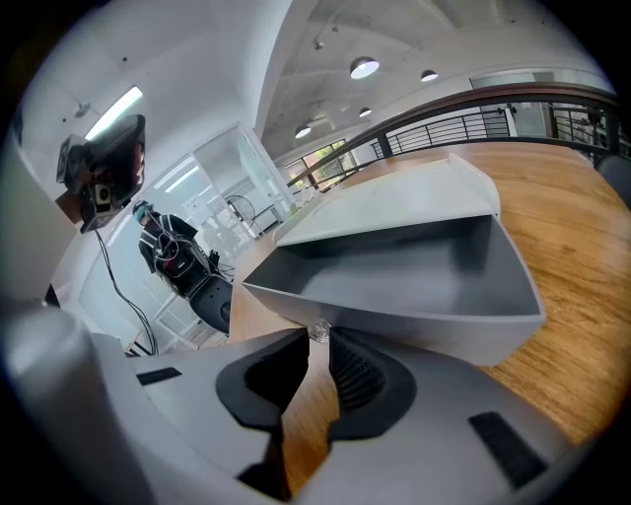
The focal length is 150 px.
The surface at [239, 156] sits 2.98 m from the camera.
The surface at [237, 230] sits 2.65 m from the camera.
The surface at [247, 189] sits 3.39 m from the camera.
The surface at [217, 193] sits 2.33 m from the camera.
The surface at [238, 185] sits 3.24 m from the camera.
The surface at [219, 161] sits 2.70 m from the camera.
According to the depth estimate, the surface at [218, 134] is 1.96 m from the camera.
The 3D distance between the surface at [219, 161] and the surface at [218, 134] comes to 0.87 m.
